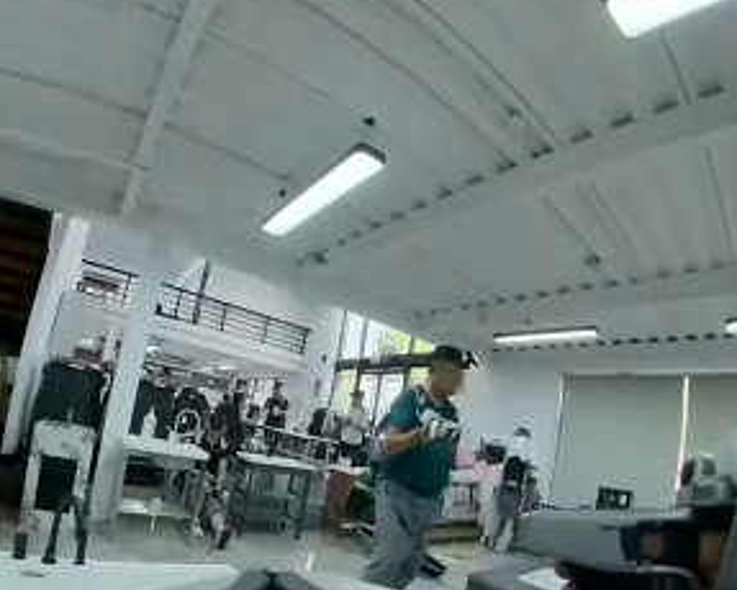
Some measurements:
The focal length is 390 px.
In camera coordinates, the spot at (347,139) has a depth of 2.64m.
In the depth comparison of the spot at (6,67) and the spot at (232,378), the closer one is the spot at (6,67).
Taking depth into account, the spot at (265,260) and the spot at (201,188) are 1.20m apart.
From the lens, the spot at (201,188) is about 3.19m away.
